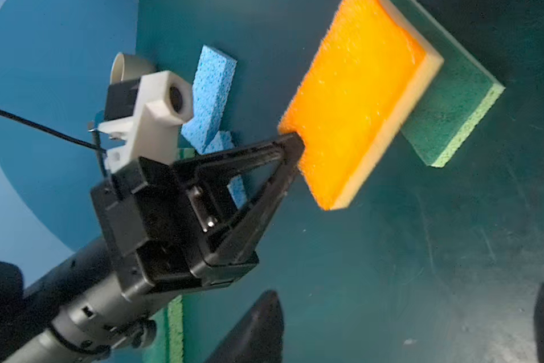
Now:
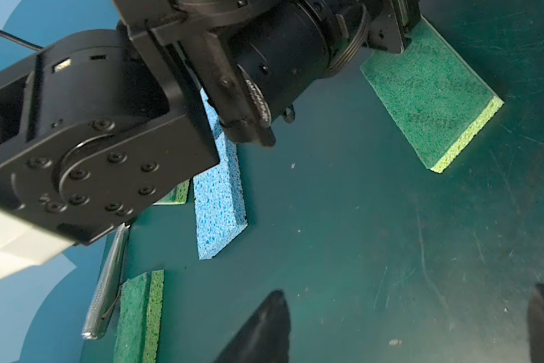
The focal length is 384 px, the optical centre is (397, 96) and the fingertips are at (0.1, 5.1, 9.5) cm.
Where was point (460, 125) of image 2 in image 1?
[459, 117]
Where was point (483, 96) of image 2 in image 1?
[481, 84]
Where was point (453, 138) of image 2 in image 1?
[452, 131]
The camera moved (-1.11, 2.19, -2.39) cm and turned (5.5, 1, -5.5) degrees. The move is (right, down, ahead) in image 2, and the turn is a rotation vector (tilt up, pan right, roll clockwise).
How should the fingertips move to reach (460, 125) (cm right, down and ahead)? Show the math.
In image 1: (459, 117)
Lens distortion: small
With the camera's turn undone = (459, 117) rotated by (-5.5, -1, 5.5) degrees = (449, 160)
Shift in y = 160 - 125 = 35 px
Pixels from centre = 160 - 96 = 64 px
Depth = (focal length * move down - pixels from centre * move ahead) / shift = (384 * 2.19 - 64 * (-2.39)) / 35 = (840.96 - (-152.96)) / 35 = 993.92 / 35 = 28.4 cm
Right of the camera ≈ 4.7 cm
Down from the camera ≈ 2.0 cm
From the fingertips = (right, down, depth) - fingertips = (4.7, 2.0, 28.4) - (0.1, 5.1, 9.5) = (4.6, -3.1, 18.9) cm
Would closing now pinch that exact spot? no
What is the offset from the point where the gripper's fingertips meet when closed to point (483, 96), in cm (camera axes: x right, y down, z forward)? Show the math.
In image 1: (481, 84)
Lens distortion: small
With the camera's turn undone = (481, 84) rotated by (-5.5, -1, 5.5) degrees = (473, 129)
Shift in y = 129 - 96 = 33 px
Pixels from centre = 129 - 96 = 33 px
Depth = (focal length * move down - pixels from centre * move ahead) / shift = (384 * 2.19 - 33 * (-2.39)) / 33 = (840.96 - (-78.87)) / 33 = 919.83 / 33 = 27.9 cm
Right of the camera = (x - centre x) * depth / focal length = (483 - 397) * 27.9 / 384 = 6.2 cm
Down from the camera = (y - centre y) * depth / focal length = (96 - 96) * 27.9 / 384 = 0.0 cm
From the fingertips = (right, down, depth) - fingertips = (6.2, 0.0, 27.9) - (0.1, 5.1, 9.5) = (6.1, -5.1, 18.4) cm
Would closing now pinch that exact spot? no
